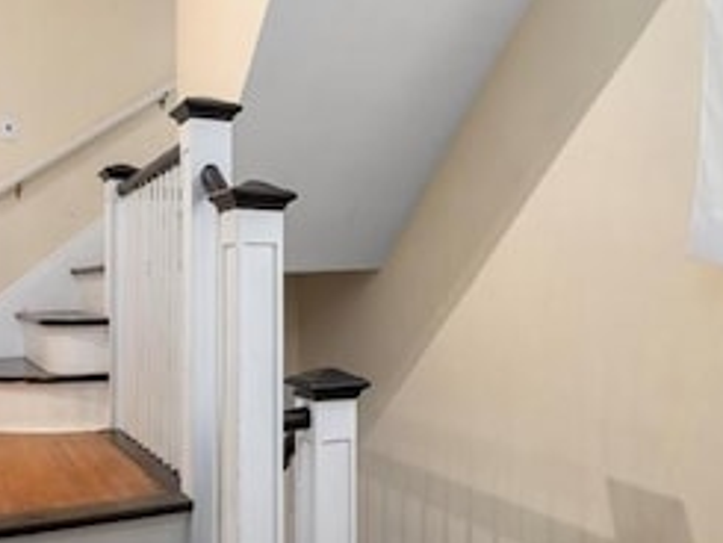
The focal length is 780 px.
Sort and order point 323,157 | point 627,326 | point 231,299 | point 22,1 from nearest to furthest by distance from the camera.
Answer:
point 231,299, point 627,326, point 323,157, point 22,1

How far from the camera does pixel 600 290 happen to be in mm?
2190

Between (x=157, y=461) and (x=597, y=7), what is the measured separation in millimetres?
1794

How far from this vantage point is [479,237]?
270cm

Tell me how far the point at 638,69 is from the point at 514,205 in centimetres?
59

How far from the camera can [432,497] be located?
9.57 ft

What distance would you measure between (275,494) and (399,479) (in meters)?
1.59

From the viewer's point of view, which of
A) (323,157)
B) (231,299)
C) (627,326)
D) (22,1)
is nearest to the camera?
(231,299)

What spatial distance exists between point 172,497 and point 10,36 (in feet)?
8.35

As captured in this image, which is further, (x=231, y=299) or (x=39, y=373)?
(x=39, y=373)

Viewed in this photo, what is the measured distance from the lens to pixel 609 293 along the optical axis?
216 cm

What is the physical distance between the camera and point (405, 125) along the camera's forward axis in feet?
8.88

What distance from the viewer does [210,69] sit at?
8.63 ft

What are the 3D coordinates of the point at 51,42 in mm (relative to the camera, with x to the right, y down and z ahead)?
(-1436, -1053, 3637)

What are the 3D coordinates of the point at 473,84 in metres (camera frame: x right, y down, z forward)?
(0.38, -0.63, 2.66)

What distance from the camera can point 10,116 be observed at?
353 centimetres

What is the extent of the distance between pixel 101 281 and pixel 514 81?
194 cm

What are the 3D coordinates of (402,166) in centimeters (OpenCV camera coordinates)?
(15, -38, 286)

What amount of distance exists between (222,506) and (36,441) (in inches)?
45.5

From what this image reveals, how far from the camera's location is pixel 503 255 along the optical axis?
2573 mm

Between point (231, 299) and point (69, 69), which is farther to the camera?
point (69, 69)

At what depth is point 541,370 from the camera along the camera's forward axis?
2.40m
